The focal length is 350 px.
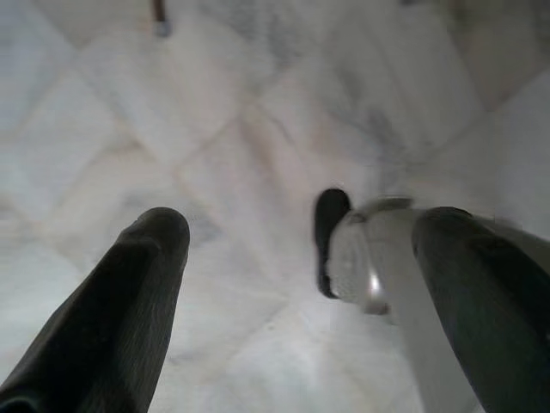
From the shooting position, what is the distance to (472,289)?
73 millimetres

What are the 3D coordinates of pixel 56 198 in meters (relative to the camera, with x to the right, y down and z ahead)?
(-0.376, -0.009, 0.583)

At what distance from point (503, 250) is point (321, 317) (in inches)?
21.85

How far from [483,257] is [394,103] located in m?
0.559

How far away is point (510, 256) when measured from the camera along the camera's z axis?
71 mm

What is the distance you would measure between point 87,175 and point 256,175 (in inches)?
11.20

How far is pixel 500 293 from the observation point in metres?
0.065

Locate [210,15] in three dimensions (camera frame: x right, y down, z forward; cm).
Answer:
(-11.2, -30.8, 56.5)

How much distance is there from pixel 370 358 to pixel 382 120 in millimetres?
407

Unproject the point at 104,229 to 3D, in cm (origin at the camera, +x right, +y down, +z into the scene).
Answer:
(-29.5, 4.3, 58.5)

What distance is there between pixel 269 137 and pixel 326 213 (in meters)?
0.158

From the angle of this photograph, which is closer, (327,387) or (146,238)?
(146,238)

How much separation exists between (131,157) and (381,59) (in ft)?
1.461

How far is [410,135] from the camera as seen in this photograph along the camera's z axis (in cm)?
58.3

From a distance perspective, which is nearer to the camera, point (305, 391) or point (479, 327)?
point (479, 327)

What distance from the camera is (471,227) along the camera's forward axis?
8.5cm

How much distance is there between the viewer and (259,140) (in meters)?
0.582

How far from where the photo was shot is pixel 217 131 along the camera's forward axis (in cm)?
58.0

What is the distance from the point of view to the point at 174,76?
572 millimetres

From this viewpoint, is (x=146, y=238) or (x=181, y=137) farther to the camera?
(x=181, y=137)

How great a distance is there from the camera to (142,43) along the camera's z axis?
0.566 m
